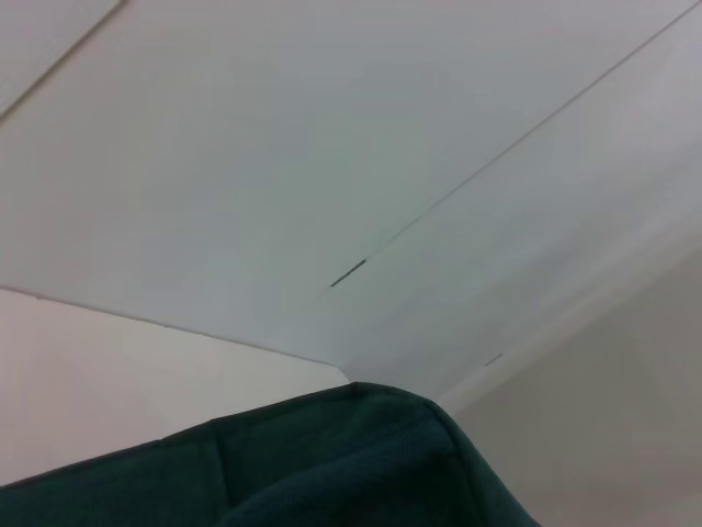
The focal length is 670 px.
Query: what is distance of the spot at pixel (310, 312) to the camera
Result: Approximately 675 millimetres.
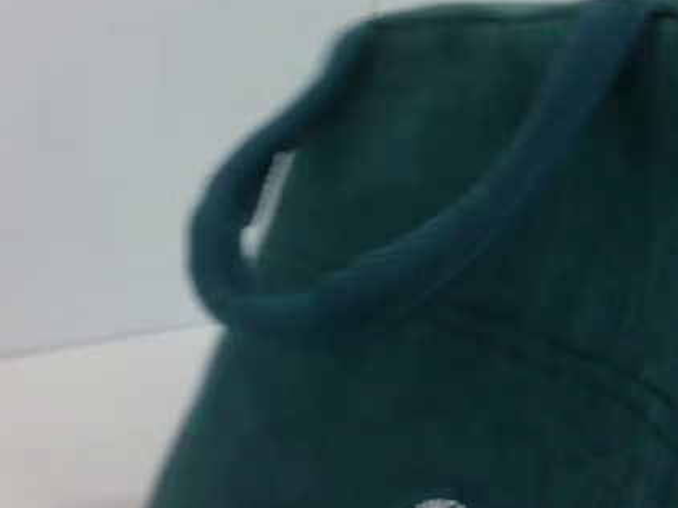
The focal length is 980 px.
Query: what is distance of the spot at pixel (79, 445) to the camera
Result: Approximately 431 millimetres.
